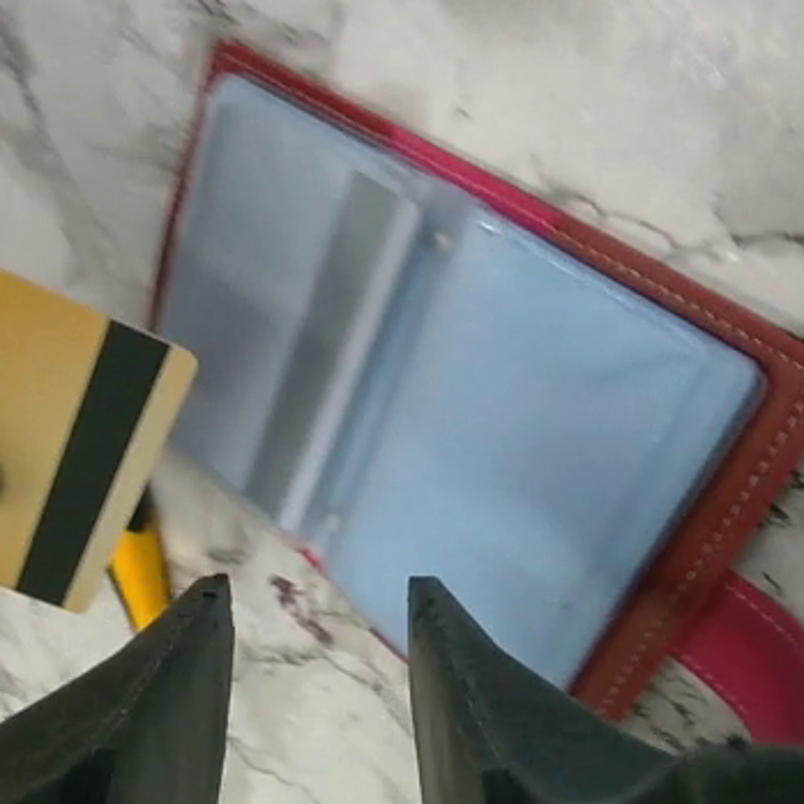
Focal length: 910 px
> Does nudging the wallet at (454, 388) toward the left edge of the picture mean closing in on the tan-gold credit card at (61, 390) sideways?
yes
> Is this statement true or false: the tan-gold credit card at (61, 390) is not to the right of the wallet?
true
